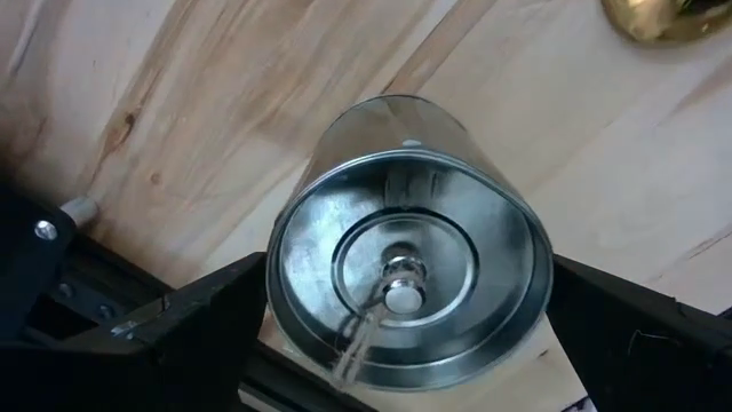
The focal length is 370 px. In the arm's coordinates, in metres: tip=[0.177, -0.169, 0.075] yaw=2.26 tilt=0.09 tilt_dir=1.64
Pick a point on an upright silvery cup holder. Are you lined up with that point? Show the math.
Upright silvery cup holder: pixel (407, 285)
Where the gripper would land: (402, 274)
Offset right in the picture ~ -0.001 m
Offset up in the picture ~ 0.006 m (measured parallel to the ground, though from here the point appears below the landing spot)
Picture right, in the arm's axes = (cos(yaw), sin(yaw)) = (cos(2.26), sin(2.26)) = (-0.636, 0.772)
Picture up, in the arm's axes = (-sin(yaw), cos(yaw)) = (-0.772, -0.636)
Move = offset right * picture right + offset up * picture up = -0.001 * (-0.636, 0.772) + 0.006 * (-0.772, -0.636) = (-0.004, -0.005) m
Goal = tip + move = (0.177, -0.169) + (-0.004, -0.005) = (0.173, -0.174) m
Distance to move = sqrt((-0.004)**2 + (-0.005)**2) = 0.006 m
Lined up (within 0.02 m)? 0.006 < 0.02, so yes
